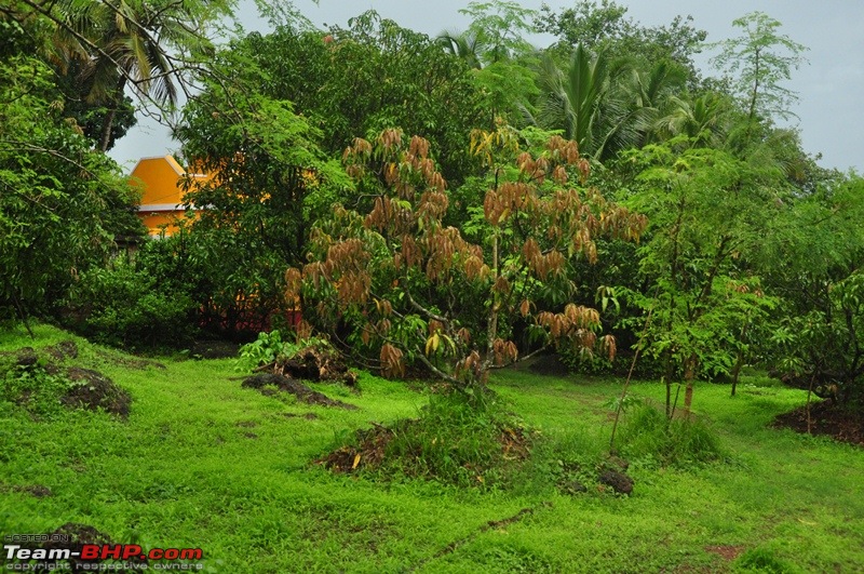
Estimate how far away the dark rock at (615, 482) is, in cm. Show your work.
Opposite edges: (599, 470), (632, 490)
Actual span ≈ 33.2 cm
Apparent span = √((632 − 599)² + (490 − 470)²) = 39 px
Focal length ≈ 730 px
Distance from the camera = focal length × actual span / apparent span = 730 × 33.2 / 39 = 621.4 cm
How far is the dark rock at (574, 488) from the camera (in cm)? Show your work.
Opposite edges: (562, 487), (586, 487)
Actual span ≈ 21.0 cm
Apparent span = 586 − 562 = 24 px
Distance from the camera = focal length × actual span / apparent span = 730 × 21.0 / 24 = 638.8 cm
